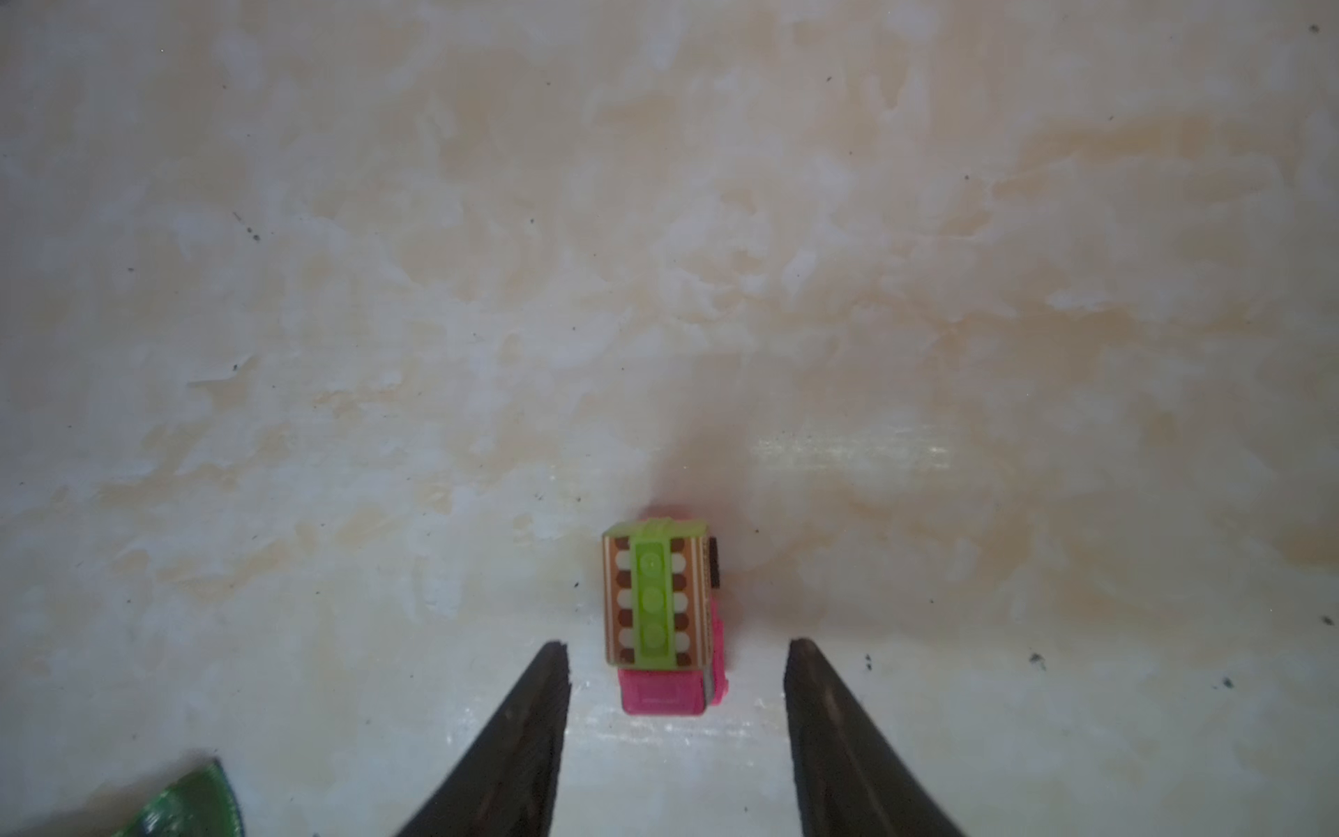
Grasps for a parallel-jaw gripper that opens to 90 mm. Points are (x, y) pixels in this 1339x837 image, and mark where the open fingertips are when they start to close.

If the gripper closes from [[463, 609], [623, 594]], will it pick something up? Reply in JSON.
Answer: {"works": false, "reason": "finger_hits_object"}

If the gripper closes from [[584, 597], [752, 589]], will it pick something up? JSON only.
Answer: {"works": true}

